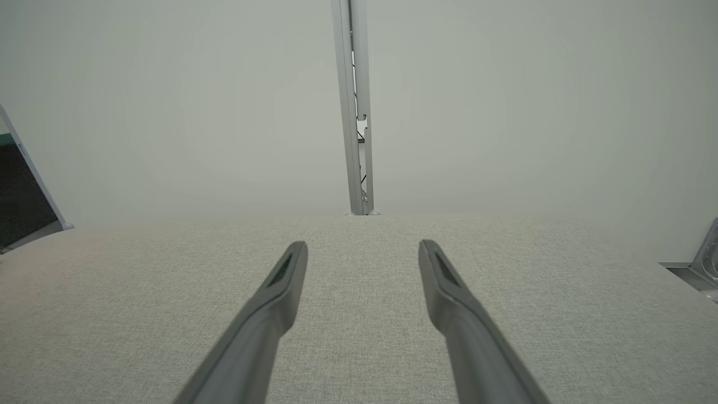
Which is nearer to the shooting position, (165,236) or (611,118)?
(165,236)

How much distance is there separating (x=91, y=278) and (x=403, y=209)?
0.646 meters

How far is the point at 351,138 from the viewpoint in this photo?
69.9cm

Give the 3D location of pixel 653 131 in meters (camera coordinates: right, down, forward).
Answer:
(0.698, -0.220, 0.622)

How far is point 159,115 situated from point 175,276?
0.585 m

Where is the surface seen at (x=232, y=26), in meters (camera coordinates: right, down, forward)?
(-0.278, -0.439, 0.603)

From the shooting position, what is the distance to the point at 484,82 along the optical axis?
2.023ft

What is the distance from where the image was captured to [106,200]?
83.3 cm

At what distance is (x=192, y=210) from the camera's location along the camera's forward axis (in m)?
0.824

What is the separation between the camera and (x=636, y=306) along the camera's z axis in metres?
0.251

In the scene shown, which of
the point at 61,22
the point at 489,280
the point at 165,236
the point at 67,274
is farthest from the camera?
the point at 61,22

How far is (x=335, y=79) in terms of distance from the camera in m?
0.638

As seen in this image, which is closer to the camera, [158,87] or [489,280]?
[489,280]

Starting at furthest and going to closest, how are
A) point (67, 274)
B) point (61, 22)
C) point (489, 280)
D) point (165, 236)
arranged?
1. point (61, 22)
2. point (165, 236)
3. point (67, 274)
4. point (489, 280)

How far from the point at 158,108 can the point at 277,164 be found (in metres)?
0.329

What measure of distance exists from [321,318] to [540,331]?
19.3 cm

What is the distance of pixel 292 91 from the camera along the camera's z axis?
2.150 ft

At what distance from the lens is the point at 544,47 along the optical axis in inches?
22.61

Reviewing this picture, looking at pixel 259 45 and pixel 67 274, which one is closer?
pixel 67 274

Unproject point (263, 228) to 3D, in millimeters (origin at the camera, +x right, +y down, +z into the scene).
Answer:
(-151, 7, 445)

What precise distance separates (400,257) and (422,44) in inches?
20.03

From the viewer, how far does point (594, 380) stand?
192 millimetres

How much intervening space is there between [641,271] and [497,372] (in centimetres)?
37.6
